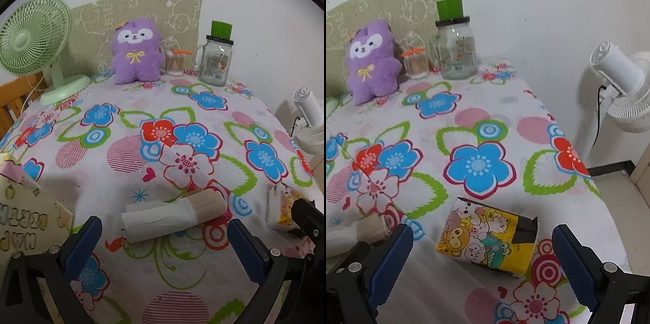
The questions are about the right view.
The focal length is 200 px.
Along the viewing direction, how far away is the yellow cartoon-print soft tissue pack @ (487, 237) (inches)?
5.5
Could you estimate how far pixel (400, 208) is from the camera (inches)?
7.4
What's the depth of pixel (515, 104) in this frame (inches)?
12.4
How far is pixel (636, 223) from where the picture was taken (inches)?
33.4
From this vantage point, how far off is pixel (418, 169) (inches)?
8.9
